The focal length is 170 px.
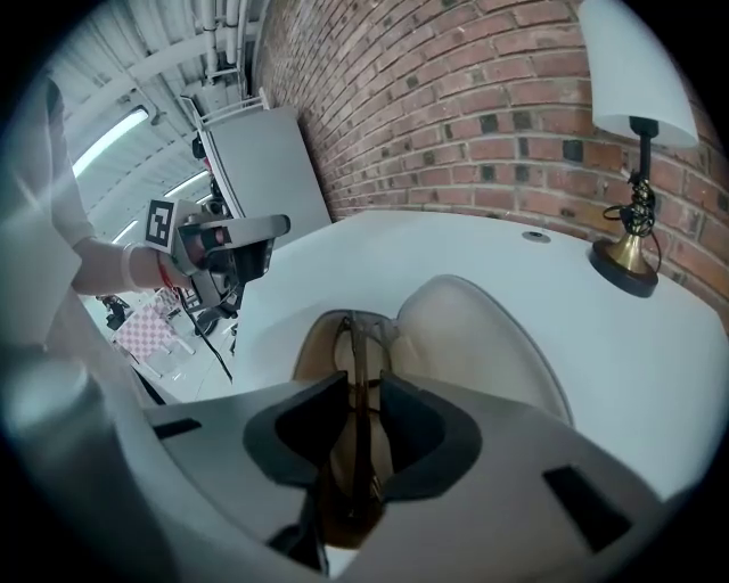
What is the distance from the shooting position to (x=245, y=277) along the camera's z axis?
23.5cm

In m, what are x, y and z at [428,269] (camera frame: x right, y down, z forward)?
(0.102, -0.031, 0.259)

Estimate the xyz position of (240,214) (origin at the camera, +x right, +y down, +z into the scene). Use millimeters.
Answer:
(-683, -413, 793)

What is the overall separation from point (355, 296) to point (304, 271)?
0.19m

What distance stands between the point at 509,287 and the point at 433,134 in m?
0.46

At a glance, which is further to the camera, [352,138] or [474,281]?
[352,138]

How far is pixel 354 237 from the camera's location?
1.628 ft

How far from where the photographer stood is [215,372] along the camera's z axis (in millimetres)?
1171

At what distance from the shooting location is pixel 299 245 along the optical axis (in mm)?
622

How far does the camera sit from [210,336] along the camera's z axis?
1636 millimetres

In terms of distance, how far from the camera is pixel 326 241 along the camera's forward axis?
54.6cm

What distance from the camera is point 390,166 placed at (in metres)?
0.55

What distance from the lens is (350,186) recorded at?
0.82 metres

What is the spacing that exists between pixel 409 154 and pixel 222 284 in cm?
60.2

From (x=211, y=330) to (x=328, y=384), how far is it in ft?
8.30

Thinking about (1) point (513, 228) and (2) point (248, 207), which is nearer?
(1) point (513, 228)

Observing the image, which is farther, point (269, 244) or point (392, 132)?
point (392, 132)

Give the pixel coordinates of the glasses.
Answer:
(358, 343)
